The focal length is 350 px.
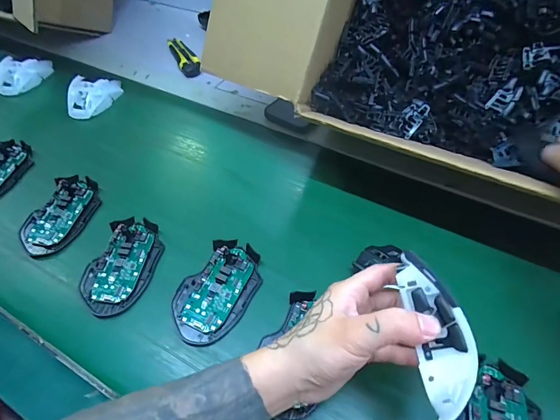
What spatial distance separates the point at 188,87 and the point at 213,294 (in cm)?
42.3

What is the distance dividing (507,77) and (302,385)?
0.413 m

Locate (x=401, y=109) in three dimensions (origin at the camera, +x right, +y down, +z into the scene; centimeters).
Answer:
(14.0, -11.7, 40.9)

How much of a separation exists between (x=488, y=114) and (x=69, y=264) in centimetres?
52.3

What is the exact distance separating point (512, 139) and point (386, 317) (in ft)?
0.949

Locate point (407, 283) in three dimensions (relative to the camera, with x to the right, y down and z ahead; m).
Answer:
(0.088, 0.051, 0.244)

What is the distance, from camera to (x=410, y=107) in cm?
40.4

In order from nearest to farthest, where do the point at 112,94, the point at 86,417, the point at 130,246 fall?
the point at 86,417, the point at 130,246, the point at 112,94

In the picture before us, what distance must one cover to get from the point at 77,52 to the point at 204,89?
28.5 centimetres

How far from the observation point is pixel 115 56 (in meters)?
0.688

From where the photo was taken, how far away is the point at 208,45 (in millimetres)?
474

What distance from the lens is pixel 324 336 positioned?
241 millimetres

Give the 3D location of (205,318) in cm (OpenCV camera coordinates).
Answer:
(-7.6, 11.0, 34.8)

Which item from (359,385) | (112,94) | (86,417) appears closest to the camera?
(86,417)

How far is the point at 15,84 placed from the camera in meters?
0.609

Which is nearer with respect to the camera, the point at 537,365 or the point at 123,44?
the point at 537,365

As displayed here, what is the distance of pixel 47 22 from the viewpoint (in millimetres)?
621

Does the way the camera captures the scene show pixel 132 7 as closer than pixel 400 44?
No

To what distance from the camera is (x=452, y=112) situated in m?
0.420

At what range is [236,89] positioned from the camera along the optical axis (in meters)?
0.620

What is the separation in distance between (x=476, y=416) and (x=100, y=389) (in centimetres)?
32.9

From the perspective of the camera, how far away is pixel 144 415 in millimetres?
240

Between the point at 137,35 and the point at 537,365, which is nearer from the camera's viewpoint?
the point at 537,365
